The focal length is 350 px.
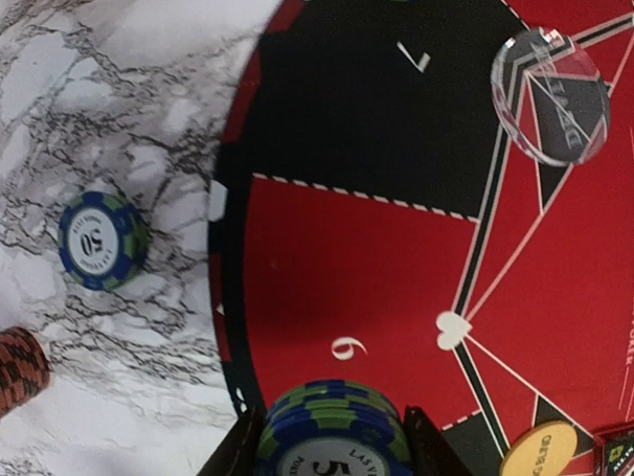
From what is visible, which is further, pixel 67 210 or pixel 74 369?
pixel 74 369

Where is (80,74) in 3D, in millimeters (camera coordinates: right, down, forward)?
(-111, -76, 128)

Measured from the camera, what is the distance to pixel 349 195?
0.423 feet

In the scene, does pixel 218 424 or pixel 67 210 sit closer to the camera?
pixel 67 210

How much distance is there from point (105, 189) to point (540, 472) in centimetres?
26.0

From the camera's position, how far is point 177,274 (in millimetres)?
136

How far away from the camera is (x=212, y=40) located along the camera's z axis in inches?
4.96

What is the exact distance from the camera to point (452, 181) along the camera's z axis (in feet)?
0.42

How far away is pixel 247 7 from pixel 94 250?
4.58 inches

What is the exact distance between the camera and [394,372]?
13.6cm

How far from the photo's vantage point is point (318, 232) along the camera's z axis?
131mm

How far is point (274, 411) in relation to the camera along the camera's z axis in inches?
3.29

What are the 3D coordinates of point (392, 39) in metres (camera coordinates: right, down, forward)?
(0.029, -0.079, 0.122)

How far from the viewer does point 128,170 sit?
132 millimetres

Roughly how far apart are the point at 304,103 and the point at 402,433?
0.372 ft

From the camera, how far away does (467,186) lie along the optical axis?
5.02 inches

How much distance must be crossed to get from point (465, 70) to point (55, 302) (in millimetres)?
212

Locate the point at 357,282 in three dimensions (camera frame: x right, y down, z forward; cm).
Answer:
(1.5, 1.7, 13.2)

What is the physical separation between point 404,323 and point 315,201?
2.32 inches

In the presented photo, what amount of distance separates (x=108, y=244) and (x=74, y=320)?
0.05 m
